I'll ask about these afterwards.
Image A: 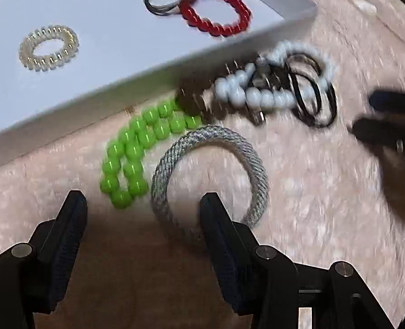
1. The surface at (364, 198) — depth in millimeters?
153
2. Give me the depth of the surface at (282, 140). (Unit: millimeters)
159
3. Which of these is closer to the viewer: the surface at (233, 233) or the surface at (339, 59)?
surface at (233, 233)
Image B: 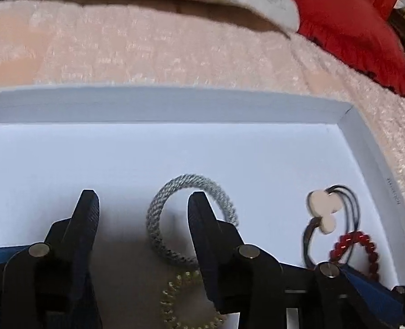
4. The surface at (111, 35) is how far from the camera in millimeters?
246
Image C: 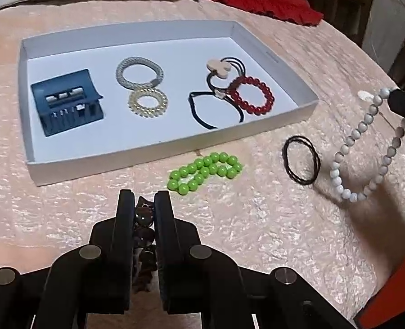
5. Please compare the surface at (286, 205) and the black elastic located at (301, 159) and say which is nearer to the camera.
surface at (286, 205)
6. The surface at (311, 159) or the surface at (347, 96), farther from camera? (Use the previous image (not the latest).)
surface at (347, 96)
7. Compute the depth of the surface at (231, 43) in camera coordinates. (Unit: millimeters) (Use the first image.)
149
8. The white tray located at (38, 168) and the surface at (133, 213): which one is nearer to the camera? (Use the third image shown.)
surface at (133, 213)
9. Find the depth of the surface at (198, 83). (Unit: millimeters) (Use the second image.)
244
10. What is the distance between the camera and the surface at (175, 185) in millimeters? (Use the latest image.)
236
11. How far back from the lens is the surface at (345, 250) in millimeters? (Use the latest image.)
243
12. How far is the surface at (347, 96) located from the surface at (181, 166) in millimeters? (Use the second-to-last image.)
261
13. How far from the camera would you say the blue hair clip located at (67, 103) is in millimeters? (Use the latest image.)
230
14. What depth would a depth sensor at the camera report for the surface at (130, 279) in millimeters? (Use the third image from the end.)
109
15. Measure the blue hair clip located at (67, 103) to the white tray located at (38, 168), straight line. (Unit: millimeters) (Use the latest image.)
78
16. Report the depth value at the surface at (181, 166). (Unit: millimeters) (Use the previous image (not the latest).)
190
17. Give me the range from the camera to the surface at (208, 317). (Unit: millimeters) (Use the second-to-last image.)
140
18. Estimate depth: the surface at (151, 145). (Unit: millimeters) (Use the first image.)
136
